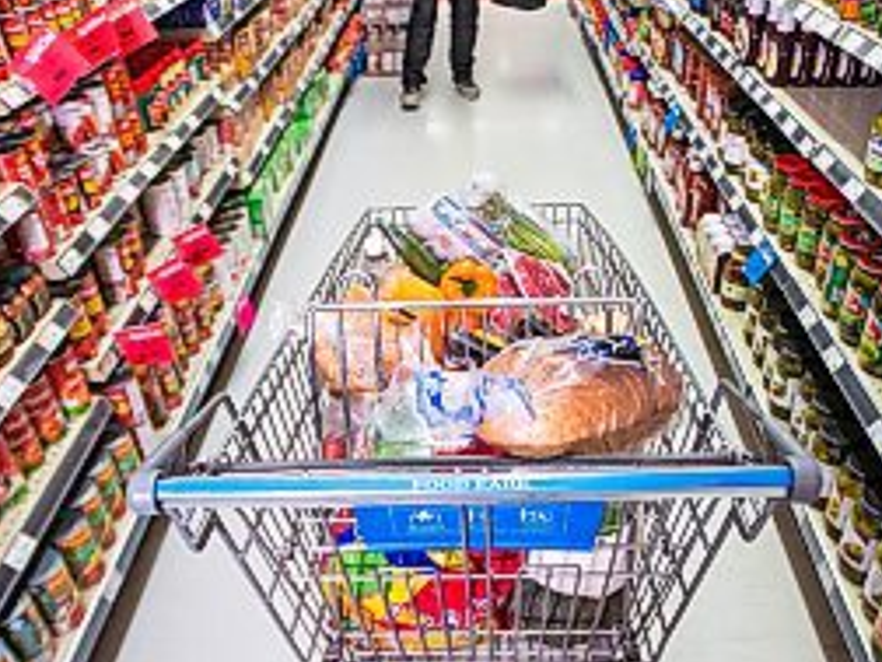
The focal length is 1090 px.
less depth (the dark trousers vs the loaf of bread): the loaf of bread
nearer of point column 796, row 583 and point column 621, row 408: point column 621, row 408
depth to point column 208, row 621: 1.79 m
the loaf of bread at column 575, row 397 to the dark trousers at column 432, row 22 dist: 3.86 m
depth at point column 229, row 618: 1.80 m
point column 796, row 583 ↔ point column 621, row 408 distance: 0.96 m
3D dist point column 208, row 621 to point column 229, row 618: 0.03 m
